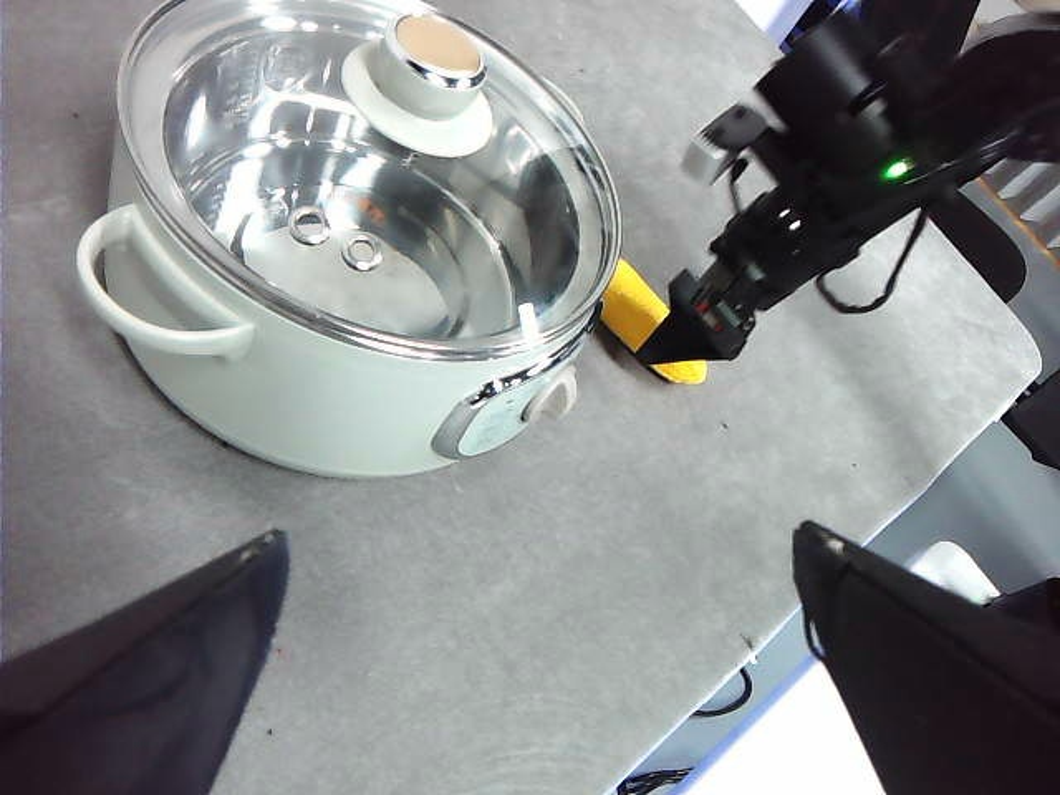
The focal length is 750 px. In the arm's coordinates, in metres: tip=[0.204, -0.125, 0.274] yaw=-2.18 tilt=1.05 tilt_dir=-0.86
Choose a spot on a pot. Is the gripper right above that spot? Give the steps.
Pot: at (317, 390)
Where the gripper would land: below the picture
Offset right in the picture ≈ -0.036 m
Offset up in the picture ≈ 0.139 m
Picture right, in the arm's axes = (cos(yaw), sin(yaw)) = (cos(-2.18), sin(-2.18)) = (-0.572, -0.820)
Picture up, in the arm's axes = (-sin(yaw), cos(yaw)) = (0.820, -0.572)
Move = offset right * picture right + offset up * picture up = -0.036 * (-0.572, -0.820) + 0.139 * (0.820, -0.572) = (0.135, -0.050) m
Target = tip + move = (0.204, -0.125) + (0.135, -0.050) = (0.339, -0.175) m
Length of the move = sqrt(0.135^2 + (-0.050)^2) = 0.144 m
Lined up (within 0.02 m)? 0.144 >= 0.02, so no
